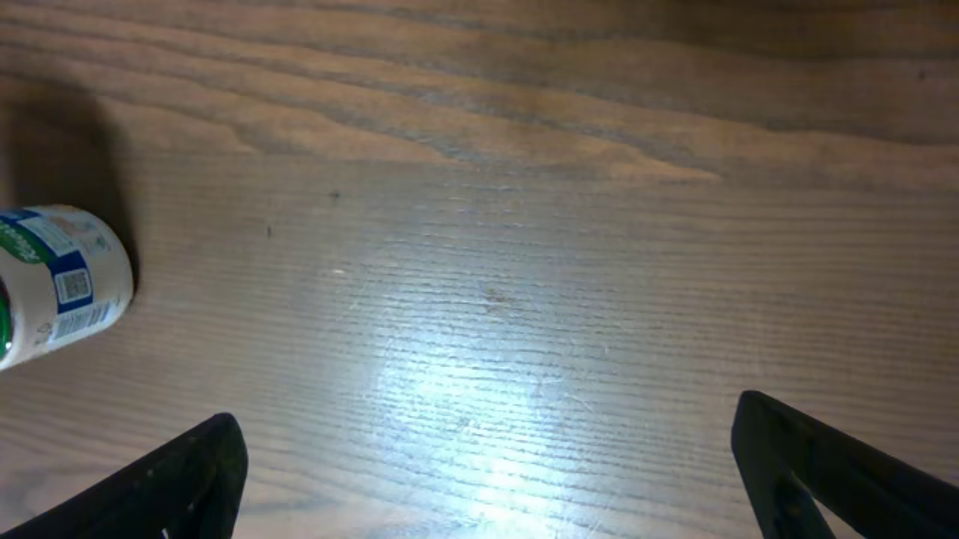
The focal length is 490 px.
### Is the tool tip left of the round container @ (65, 262)?
no

### distance camera the round container @ (65, 262)
Roughly is fine.
207 millimetres

